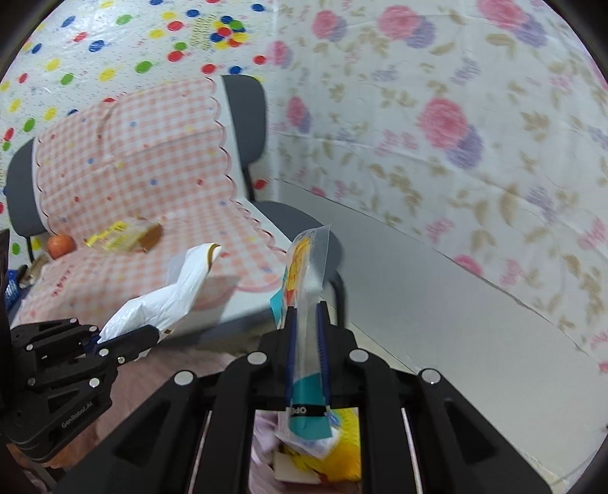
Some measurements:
Q: Estimate depth: the point at 460,118.
A: 31.3 centimetres
Q: Order the point at 424,284 and the point at 490,271 by distance to the camera: which is closest?
A: The point at 490,271
Q: Which of these two is further from the camera: the point at 307,111, the point at 293,206?
A: The point at 293,206
Q: Compare the depth of the point at 302,429 and the point at 280,172. Which is farther?
A: The point at 280,172
Q: In three-dimensional space, how far apart are the point at 280,172 and the point at 293,206?
A: 14.5 centimetres
